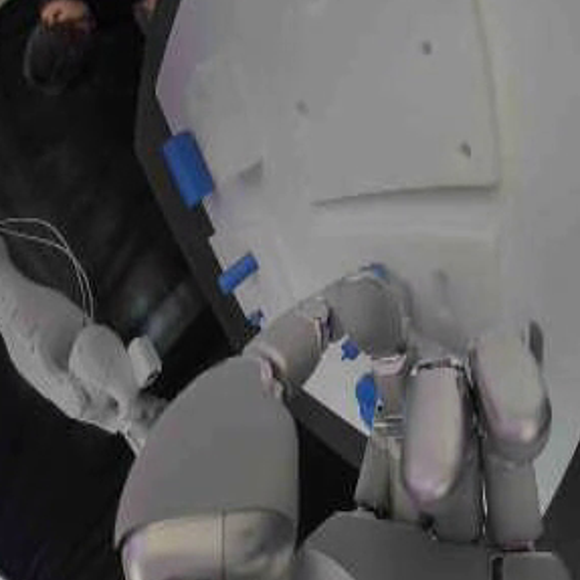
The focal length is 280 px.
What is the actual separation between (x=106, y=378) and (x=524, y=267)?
0.397 metres

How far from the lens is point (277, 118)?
0.158 metres

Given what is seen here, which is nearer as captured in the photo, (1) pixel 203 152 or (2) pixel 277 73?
(2) pixel 277 73

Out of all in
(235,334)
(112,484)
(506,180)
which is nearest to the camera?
(506,180)

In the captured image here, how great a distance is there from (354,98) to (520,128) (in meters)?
0.064

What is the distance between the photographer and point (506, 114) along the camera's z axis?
0.067 metres

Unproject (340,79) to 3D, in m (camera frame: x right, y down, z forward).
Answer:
(0.018, -0.072, 0.106)

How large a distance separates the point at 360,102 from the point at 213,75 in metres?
0.118

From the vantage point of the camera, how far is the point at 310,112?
0.129m

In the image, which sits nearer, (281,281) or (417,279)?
(417,279)

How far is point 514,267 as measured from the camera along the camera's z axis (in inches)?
3.38

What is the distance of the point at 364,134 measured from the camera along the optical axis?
11.0 centimetres

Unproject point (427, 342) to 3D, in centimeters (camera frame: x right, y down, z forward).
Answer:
(7.1, 2.0, 13.0)

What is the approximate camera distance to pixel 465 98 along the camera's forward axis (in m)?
0.070

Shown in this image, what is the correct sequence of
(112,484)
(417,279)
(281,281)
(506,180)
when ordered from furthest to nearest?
(112,484) → (281,281) → (417,279) → (506,180)

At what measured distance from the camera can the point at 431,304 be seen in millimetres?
120

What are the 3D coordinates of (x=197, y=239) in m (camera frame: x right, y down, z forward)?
(-0.162, -0.074, 0.480)

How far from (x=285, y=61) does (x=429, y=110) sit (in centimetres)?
7.9

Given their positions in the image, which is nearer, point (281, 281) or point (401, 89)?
point (401, 89)

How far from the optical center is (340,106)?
0.370ft

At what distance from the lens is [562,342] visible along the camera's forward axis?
76mm

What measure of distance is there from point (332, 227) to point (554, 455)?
0.173 metres

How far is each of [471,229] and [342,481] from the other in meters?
0.811
